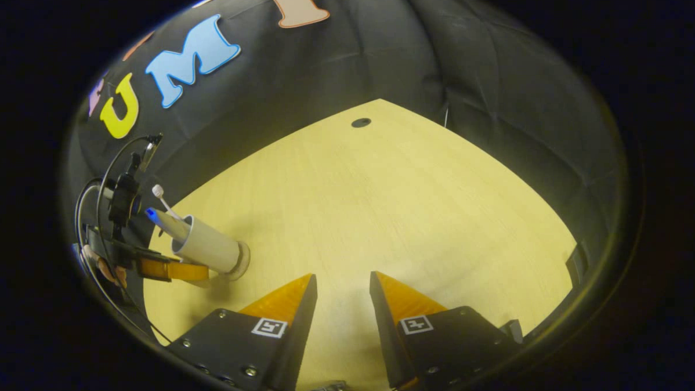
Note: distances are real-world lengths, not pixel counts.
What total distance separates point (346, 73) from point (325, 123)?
18.6cm

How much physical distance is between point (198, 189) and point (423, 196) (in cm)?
73.6

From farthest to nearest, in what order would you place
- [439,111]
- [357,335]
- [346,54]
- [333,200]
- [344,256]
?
1. [439,111]
2. [346,54]
3. [333,200]
4. [344,256]
5. [357,335]

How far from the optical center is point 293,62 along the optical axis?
368 mm

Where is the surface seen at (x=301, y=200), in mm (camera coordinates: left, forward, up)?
(84, 336, -10)

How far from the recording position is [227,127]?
1.468ft

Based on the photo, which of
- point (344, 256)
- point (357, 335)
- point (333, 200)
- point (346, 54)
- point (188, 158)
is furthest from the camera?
point (188, 158)

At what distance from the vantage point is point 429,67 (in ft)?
1.430

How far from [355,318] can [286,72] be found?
0.616 metres

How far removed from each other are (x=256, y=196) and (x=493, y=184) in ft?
1.542

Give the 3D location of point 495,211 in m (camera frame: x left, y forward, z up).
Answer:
(-0.211, 0.202, -0.026)

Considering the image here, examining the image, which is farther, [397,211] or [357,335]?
[397,211]

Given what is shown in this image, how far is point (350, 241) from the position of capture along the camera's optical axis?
254 millimetres

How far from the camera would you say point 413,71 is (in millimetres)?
447

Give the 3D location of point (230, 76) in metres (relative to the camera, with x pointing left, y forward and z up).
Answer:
(0.321, 0.335, 0.378)

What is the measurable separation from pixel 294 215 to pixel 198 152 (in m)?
0.482

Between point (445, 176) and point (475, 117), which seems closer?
point (445, 176)

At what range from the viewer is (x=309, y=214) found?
0.309 m

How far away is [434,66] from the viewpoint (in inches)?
16.98

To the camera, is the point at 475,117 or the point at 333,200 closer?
the point at 333,200

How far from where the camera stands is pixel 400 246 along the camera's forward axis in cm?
22.7

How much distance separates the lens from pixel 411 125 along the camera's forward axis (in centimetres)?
38.2

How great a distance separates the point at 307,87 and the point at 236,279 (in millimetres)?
557
